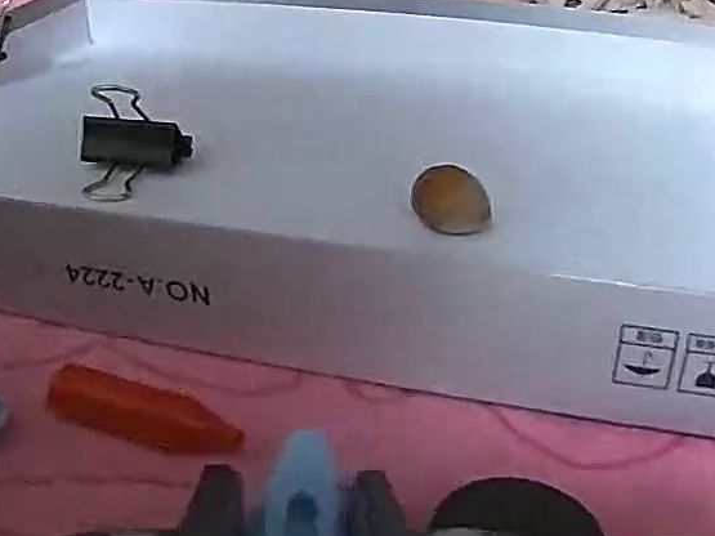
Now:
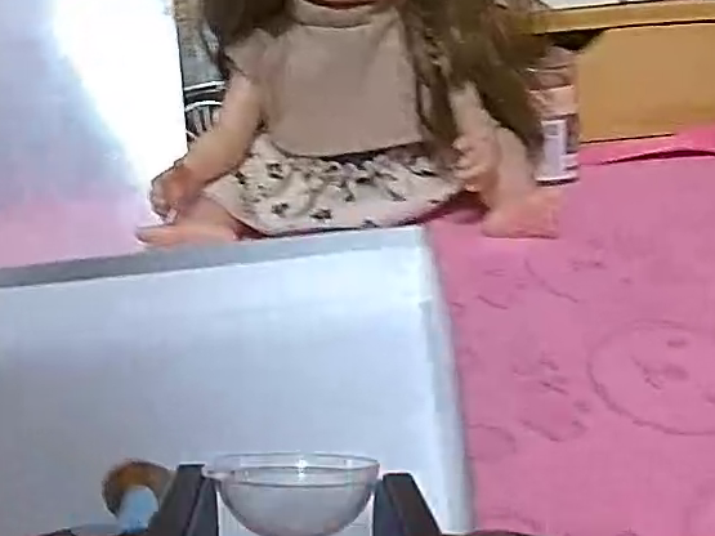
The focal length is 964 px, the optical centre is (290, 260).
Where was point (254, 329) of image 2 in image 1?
[555, 91]
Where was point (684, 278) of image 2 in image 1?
out of view
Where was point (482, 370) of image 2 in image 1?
out of view
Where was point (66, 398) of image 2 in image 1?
[361, 113]
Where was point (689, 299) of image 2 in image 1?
out of view
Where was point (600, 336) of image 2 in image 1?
out of view
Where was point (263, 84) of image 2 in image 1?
out of view
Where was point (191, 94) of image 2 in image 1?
out of view
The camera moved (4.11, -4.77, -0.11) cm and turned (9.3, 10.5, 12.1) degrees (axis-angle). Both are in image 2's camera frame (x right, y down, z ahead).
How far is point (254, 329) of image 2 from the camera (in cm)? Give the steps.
In image 1: (555, 91)
Lens distortion: too large to triangulate
Depth ≈ 39.6 cm
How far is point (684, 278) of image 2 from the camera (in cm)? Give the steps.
In image 1: out of view, so can't triangulate
Depth ≈ 39.7 cm
